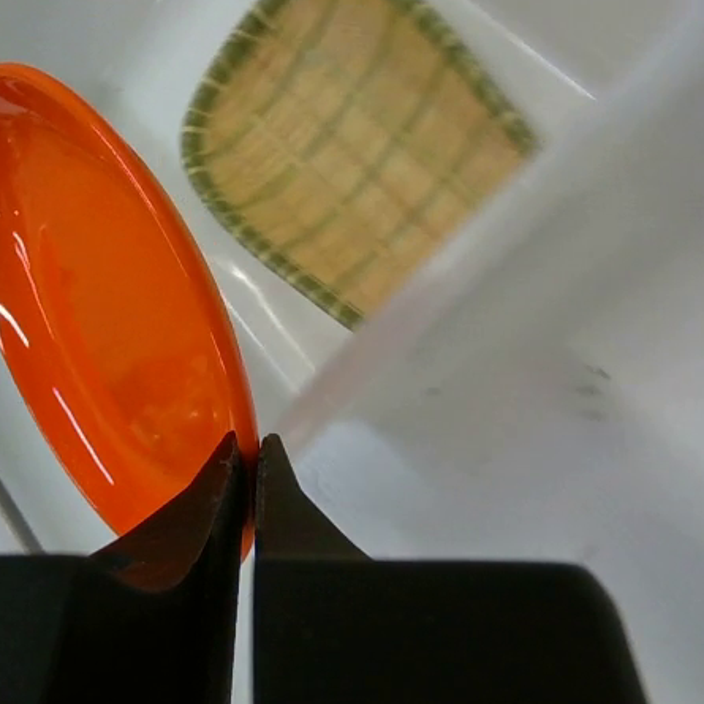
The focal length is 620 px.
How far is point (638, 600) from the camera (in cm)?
31.1
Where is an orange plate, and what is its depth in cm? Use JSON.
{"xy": [103, 307], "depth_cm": 19.1}
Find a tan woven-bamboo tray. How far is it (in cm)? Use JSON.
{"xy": [350, 133], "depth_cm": 36.3}
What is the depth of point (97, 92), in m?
0.494
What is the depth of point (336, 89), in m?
0.368
